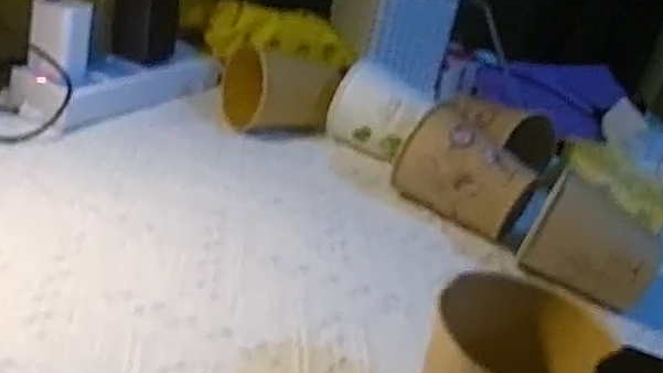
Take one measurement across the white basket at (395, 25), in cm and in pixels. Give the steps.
Real span ≈ 12.2 cm
Opposite edges: (331, 15), (448, 44)
Apparent span = √((448 - 331)² + (44 - 15)²) = 121 px
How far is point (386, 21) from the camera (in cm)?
61.2
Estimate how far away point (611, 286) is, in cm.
38.5
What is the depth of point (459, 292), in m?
0.245
